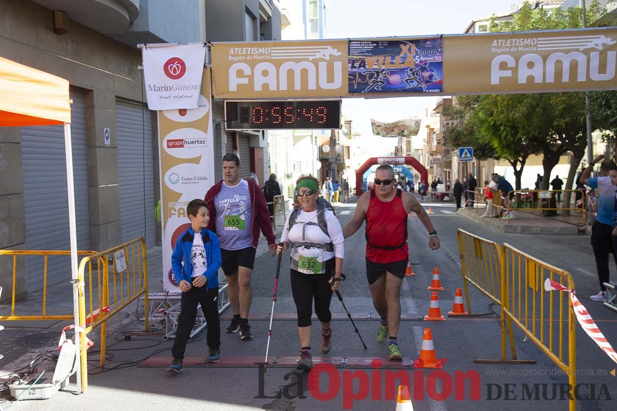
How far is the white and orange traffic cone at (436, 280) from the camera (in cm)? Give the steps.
Edges: (435, 267), (435, 291)
Real span: about 37.9 cm
Span in pixels = 291 - 267 = 24 px
Focal length: about 600 px
Depth = focal length * real span / span in pixels = 600 * 37.9 / 24 = 947.5 cm
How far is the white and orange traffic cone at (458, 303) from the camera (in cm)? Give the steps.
Edges: (456, 288), (462, 315)
Real span: about 37.7 cm
Span in pixels = sqrt((462 - 456)^2 + (315 - 288)^2) = 28 px
Depth = focal length * real span / span in pixels = 600 * 37.7 / 28 = 807.9 cm
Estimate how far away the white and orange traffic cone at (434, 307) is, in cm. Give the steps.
Edges: (434, 291), (434, 320)
Real span: about 38.3 cm
Span in pixels = 320 - 291 = 29 px
Depth = focal length * real span / span in pixels = 600 * 38.3 / 29 = 792.4 cm
